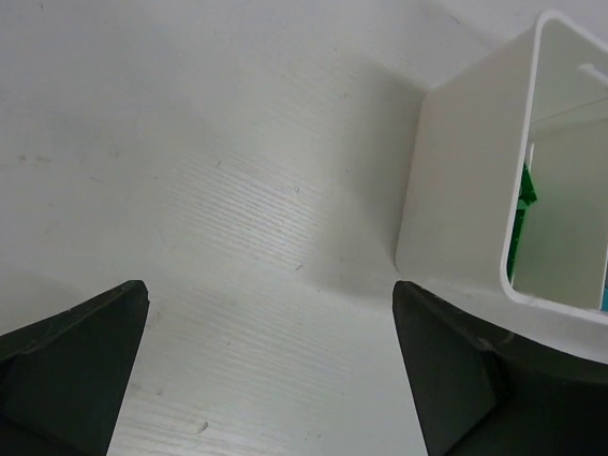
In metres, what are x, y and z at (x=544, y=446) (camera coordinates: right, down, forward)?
(0.038, 0.035, 0.066)

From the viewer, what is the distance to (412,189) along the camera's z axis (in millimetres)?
273

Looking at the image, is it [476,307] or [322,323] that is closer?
[322,323]

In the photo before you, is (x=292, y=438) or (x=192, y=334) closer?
(x=192, y=334)

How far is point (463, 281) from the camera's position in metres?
0.210

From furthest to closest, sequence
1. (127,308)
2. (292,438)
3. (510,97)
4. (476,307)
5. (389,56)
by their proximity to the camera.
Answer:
(476,307) → (389,56) → (292,438) → (510,97) → (127,308)

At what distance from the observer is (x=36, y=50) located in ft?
0.616

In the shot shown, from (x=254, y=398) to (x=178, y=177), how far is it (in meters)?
0.126

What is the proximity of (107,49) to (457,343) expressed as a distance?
201mm

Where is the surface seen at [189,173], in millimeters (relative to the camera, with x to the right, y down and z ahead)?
(-59, -28, 216)

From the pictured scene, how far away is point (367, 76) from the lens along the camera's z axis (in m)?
0.266

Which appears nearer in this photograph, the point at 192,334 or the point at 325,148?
the point at 192,334

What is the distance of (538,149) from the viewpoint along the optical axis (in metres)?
0.318

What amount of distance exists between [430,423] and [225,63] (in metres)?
0.196

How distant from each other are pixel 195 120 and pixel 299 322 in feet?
0.409

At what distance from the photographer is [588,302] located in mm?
259

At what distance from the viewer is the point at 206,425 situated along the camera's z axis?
215 millimetres

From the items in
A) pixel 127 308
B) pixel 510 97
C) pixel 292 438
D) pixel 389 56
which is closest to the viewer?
pixel 127 308

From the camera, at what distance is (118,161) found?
0.660 feet

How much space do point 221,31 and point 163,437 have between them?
0.214 meters

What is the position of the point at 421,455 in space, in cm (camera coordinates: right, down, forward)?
(7.9, 15.3, 27.6)

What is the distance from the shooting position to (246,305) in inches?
8.93

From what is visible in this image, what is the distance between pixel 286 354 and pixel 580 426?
19.0 cm
